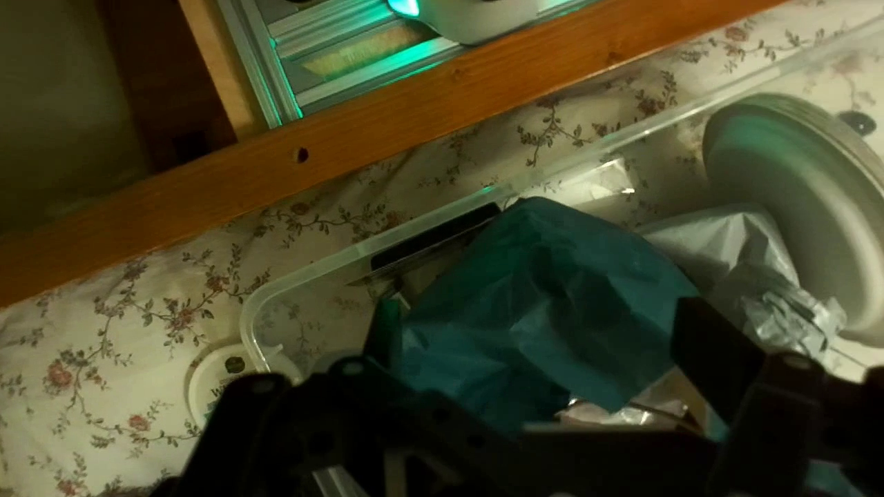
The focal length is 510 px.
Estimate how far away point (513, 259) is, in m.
0.277
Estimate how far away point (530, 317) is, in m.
0.245
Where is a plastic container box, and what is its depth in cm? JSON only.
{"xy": [339, 257], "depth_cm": 36.3}
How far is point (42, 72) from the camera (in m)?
1.207
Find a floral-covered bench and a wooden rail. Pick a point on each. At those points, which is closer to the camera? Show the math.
Floral-covered bench: at (103, 415), depth ≈ 65.3 cm
Wooden rail: at (387, 117), depth ≈ 48.8 cm
Depths: 48.8 < 65.3
Closer: wooden rail
